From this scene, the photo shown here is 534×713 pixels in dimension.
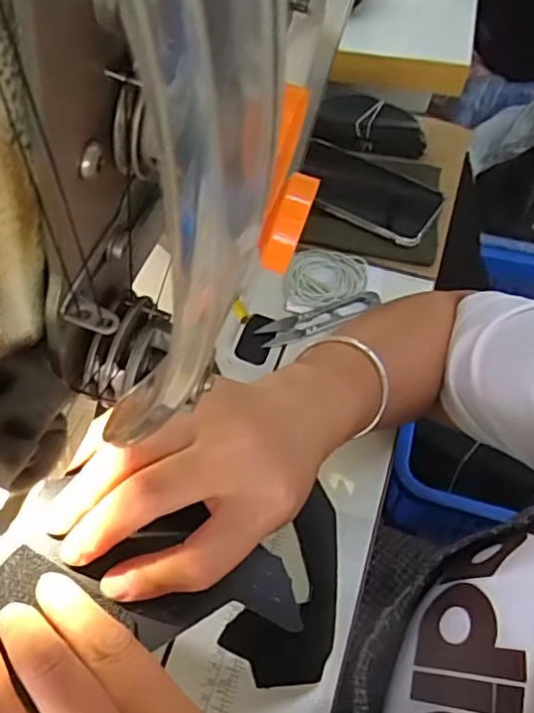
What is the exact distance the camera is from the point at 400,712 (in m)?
0.296

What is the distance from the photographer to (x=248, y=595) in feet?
0.850

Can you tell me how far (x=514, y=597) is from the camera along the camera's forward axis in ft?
0.943

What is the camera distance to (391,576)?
594 millimetres

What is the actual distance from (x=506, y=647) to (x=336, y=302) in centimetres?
35.1

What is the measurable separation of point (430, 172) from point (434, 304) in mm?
259

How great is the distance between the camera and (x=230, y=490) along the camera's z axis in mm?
239

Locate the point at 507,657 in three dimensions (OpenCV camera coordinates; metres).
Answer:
(0.110, 0.139, 0.279)

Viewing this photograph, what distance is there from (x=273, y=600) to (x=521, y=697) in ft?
0.387

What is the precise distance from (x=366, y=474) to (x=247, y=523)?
256 millimetres

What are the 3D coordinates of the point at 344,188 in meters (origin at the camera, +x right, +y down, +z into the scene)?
(0.077, -0.168, 0.659)

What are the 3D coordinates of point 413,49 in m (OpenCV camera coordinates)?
(0.245, -0.519, 1.143)

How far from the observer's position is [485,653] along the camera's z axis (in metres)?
0.286

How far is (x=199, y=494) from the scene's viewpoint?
0.765 ft

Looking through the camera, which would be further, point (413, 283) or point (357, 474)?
point (413, 283)

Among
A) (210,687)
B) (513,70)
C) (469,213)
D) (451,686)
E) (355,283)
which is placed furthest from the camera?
(513,70)

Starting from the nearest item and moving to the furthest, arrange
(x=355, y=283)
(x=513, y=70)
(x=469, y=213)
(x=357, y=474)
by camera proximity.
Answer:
(x=357, y=474) → (x=355, y=283) → (x=469, y=213) → (x=513, y=70)

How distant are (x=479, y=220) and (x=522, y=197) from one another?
8.6 cm

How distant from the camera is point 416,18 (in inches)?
42.58

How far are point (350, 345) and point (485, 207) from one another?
825 mm

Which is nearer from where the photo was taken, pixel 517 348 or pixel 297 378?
pixel 297 378

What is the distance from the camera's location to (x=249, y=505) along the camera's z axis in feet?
0.786
